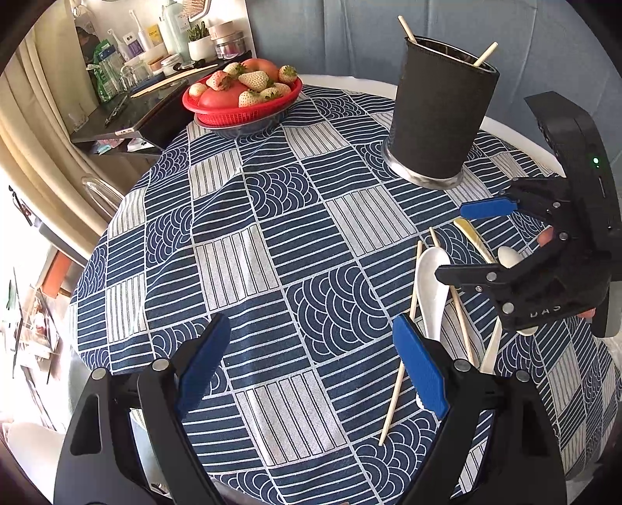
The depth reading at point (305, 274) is 21.6 cm.
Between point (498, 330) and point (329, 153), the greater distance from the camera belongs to point (329, 153).
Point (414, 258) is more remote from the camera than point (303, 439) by 6.7 cm.
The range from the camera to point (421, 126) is 20.3 cm.
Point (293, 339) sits 18.9 cm from the camera.
